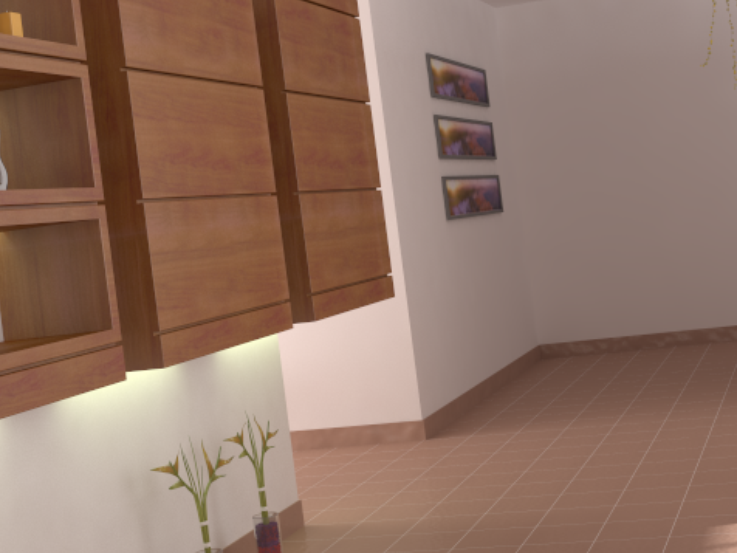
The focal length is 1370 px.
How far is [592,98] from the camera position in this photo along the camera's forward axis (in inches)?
372

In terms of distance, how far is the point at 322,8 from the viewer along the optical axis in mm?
4980

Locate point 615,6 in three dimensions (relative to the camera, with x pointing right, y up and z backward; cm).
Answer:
(170, 186, -934)

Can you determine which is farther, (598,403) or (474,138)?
(474,138)

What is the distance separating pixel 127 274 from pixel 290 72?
51.3 inches

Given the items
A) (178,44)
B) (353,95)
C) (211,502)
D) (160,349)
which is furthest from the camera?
(353,95)

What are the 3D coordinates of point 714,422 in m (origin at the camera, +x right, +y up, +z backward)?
(1.58, -0.66, -6.26)

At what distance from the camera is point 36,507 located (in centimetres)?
359

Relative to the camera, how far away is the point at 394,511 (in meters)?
5.27

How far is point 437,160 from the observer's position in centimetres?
767

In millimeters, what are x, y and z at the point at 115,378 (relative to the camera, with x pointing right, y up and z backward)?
(-598, -240, -3293)

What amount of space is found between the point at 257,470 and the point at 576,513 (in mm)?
1150

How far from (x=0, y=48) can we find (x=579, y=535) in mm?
2527

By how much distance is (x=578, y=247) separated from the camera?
9.55 metres

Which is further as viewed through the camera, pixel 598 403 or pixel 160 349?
pixel 598 403

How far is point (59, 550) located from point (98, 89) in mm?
1211

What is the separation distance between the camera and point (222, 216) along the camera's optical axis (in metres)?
3.96

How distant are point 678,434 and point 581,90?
393 centimetres

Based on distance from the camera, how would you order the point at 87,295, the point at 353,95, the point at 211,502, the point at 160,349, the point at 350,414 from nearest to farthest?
1. the point at 87,295
2. the point at 160,349
3. the point at 211,502
4. the point at 353,95
5. the point at 350,414

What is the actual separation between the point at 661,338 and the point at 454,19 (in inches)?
106

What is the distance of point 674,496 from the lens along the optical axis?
4.89 meters

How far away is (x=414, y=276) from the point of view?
6992mm

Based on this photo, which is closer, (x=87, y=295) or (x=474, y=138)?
(x=87, y=295)
